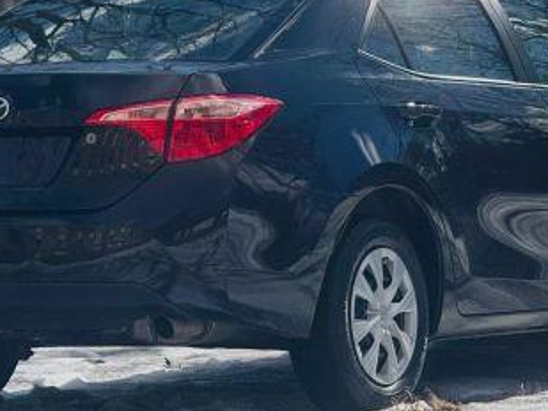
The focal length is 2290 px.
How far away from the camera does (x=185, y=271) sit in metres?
7.07

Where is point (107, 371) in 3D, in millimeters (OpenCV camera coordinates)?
(-676, 673, 9306)

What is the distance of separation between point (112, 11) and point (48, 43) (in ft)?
0.86

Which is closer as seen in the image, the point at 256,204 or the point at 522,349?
the point at 256,204

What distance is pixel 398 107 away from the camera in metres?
7.71

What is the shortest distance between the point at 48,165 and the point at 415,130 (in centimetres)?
132

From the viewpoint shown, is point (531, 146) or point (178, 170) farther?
point (531, 146)

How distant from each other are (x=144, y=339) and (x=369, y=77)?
1243 millimetres

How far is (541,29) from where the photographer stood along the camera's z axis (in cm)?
878

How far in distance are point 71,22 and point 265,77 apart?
0.94m

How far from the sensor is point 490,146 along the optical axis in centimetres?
814

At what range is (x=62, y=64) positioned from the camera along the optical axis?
748 cm

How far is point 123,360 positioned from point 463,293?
2.14 m

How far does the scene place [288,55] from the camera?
7491mm

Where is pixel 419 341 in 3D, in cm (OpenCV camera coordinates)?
(50, 47, 786)

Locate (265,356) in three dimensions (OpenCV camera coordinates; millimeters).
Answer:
(-38, 645, 9747)

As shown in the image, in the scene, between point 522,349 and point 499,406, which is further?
point 522,349

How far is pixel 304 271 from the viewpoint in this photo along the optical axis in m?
7.27

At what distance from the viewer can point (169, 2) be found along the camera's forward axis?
7.83m

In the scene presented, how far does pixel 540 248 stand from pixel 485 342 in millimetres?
1796

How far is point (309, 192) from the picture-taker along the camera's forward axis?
7254 millimetres
